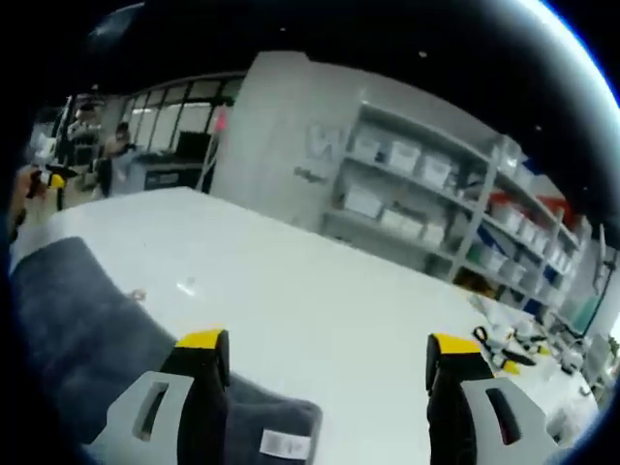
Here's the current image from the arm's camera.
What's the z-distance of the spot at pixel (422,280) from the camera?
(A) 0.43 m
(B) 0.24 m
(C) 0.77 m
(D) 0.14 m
C
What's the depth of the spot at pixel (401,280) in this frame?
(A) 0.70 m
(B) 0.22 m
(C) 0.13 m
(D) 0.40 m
A
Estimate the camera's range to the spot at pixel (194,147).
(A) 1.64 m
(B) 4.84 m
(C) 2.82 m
C
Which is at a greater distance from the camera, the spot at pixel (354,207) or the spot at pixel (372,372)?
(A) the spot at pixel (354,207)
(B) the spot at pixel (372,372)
A
